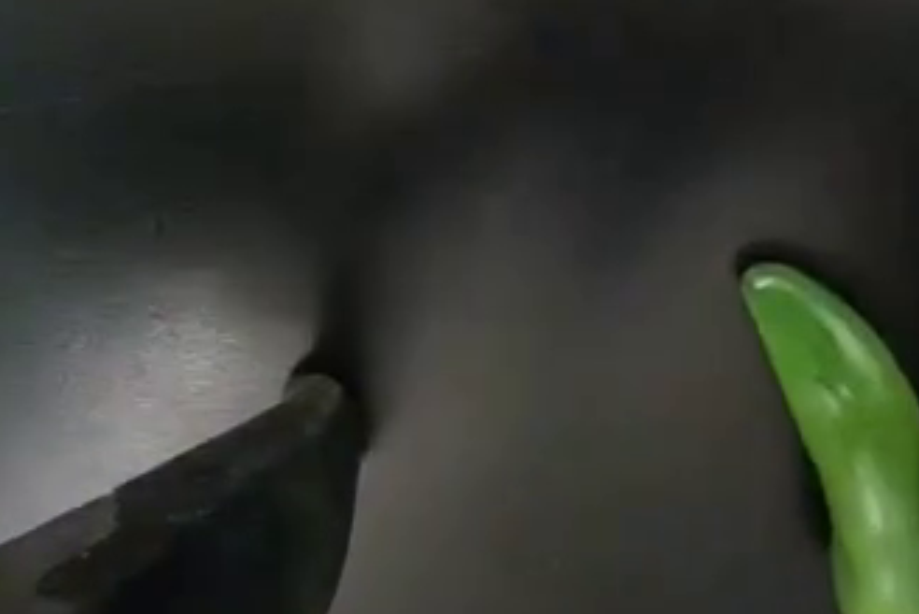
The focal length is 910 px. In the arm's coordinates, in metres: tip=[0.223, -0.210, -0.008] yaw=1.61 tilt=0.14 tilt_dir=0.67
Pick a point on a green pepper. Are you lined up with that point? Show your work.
Green pepper: pixel (864, 458)
Where the gripper would land: (662, 401)
Gap right in the image ≈ 0.020 m
Gap up in the image ≈ 0.002 m
Image right, in the arm's axes = (cos(yaw), sin(yaw)) = (cos(1.61), sin(1.61)) = (-0.039, 0.999)
Image up, in the arm's axes = (-sin(yaw), cos(yaw)) = (-0.999, -0.039)
Move = gap right × image right + gap up × image up = 0.020 × (-0.039, 0.999) + 0.002 × (-0.999, -0.039) = (-0.003, 0.020) m
New position = tip + move = (0.223, -0.210) + (-0.003, 0.020) = (0.220, -0.190) m
Length of the move = √((-0.003)² + 0.020²) = 0.02022 m
Lined up (within 0.02 m)? 0.02022 ≥ 0.02, so no
